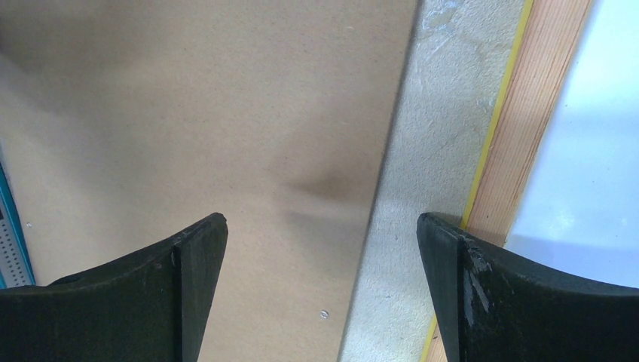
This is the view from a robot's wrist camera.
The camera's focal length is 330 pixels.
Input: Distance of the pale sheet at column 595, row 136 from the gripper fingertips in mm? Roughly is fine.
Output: 110 millimetres.
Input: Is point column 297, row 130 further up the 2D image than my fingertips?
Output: Yep.
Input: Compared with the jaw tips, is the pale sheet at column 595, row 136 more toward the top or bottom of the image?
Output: The pale sheet at column 595, row 136 is nearer the top of the image than the jaw tips.
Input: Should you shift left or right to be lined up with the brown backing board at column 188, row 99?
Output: The answer is left.
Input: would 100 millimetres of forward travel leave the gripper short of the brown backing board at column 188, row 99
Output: nope
